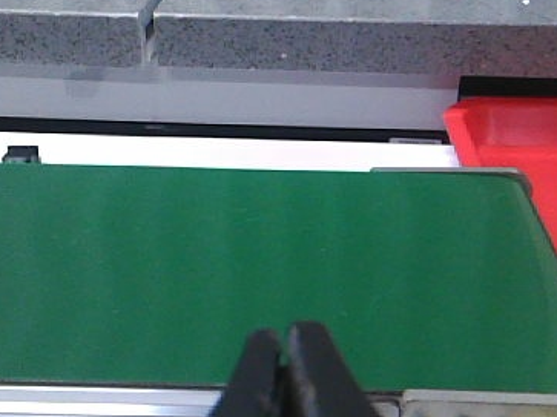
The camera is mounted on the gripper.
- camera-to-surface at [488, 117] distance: 53.9 cm
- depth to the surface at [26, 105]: 56.8 cm
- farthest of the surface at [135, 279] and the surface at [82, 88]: the surface at [82, 88]
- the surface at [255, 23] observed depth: 50.9 cm
